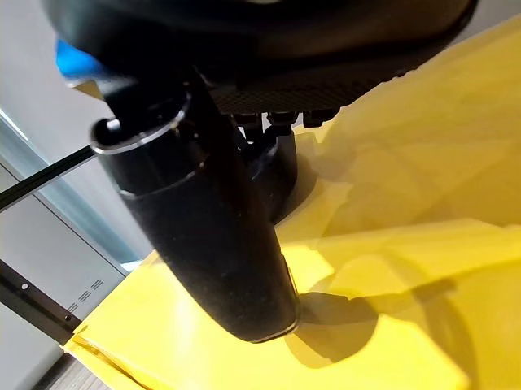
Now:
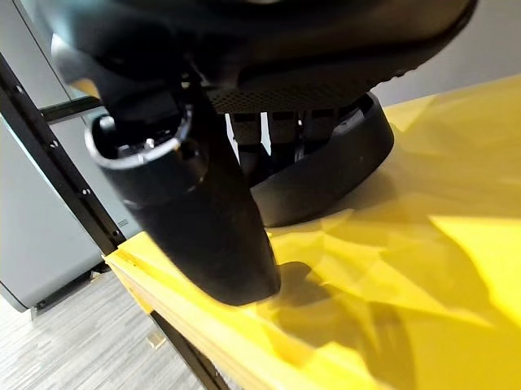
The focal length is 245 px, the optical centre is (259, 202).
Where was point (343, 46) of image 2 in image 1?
on the gripper
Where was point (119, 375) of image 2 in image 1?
out of view
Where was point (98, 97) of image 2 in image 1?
on the gripper
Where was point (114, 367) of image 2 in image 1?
out of view
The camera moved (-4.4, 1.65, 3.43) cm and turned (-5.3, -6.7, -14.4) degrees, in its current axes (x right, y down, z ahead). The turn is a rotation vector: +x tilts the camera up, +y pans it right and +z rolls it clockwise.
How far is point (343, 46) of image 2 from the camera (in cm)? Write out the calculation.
Match in image 1: it moves with the camera, so can't triangulate
Depth by eye ≈ 4.7 cm
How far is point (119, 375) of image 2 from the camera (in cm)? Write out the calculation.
Match in image 1: out of view, so can't triangulate
Depth by eye ≈ 93.0 cm
